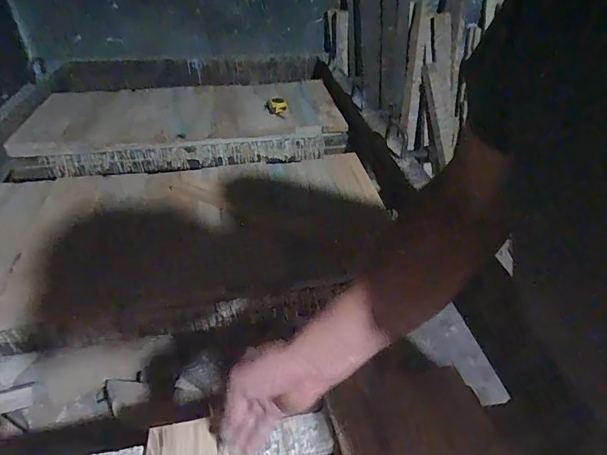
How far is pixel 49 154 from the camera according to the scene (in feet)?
3.542

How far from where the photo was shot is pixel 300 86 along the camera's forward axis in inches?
54.07

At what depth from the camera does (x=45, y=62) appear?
1316 millimetres

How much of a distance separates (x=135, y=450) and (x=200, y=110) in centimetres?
92.5

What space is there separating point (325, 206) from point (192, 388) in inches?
25.15

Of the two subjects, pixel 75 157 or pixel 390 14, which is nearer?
pixel 75 157

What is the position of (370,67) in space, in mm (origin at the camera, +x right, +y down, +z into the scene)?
(261, -627, 1526)

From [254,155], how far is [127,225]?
432 mm

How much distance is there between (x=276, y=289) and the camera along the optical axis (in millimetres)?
751

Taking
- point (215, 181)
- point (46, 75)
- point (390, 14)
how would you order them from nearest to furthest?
point (215, 181)
point (46, 75)
point (390, 14)

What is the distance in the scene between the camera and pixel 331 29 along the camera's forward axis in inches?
55.29

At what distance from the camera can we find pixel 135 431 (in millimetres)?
1016

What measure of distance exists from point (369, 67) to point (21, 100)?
1171 mm

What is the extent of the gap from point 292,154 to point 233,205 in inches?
12.64

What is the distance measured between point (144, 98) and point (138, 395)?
83.8cm

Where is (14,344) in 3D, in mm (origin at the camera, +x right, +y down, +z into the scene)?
(-502, 204, 691)

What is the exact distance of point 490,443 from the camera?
1.793 ft

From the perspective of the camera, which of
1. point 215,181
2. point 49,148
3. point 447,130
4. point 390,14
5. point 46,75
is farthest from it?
point 447,130

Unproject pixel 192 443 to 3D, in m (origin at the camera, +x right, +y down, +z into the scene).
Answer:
(-0.138, 0.268, 0.495)

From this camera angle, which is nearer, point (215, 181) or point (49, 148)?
point (215, 181)

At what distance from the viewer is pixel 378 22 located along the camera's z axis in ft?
4.929

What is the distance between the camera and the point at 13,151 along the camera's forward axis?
3.424 ft

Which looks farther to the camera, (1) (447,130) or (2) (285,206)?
(1) (447,130)
